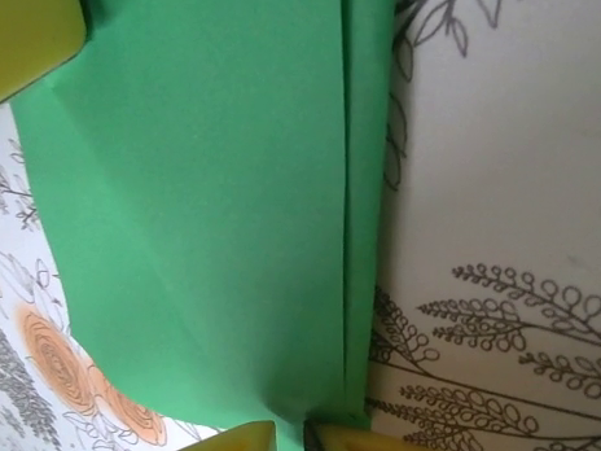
Q: closer to camera: the point at (x=210, y=147) or the point at (x=36, y=211)? Reply in plain English.
A: The closer one is the point at (x=210, y=147).
Q: Could you estimate how far the point at (x=341, y=128) is from the camera? Reply in plain English.
A: About 62 millimeters from the camera.
Q: Report the depth value at the point at (x=334, y=420). Reply in plain English.
A: 83 millimeters, roughly.
Q: From the camera, how far is the point at (x=263, y=439)? Reply in plain English.
A: Depth: 78 millimeters.
